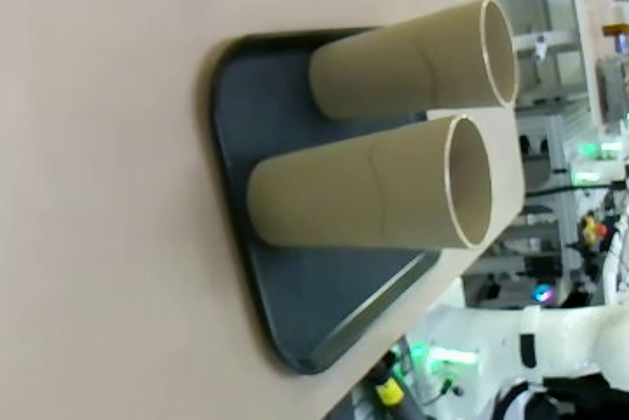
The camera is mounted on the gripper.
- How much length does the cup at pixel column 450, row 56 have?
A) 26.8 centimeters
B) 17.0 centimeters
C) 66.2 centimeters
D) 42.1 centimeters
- B) 17.0 centimeters
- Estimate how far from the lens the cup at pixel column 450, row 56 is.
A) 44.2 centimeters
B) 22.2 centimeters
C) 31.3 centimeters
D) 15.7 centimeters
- A) 44.2 centimeters
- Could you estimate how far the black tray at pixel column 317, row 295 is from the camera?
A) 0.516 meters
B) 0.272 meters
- A) 0.516 meters
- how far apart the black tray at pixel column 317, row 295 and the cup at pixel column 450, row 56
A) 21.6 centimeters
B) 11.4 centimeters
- A) 21.6 centimeters
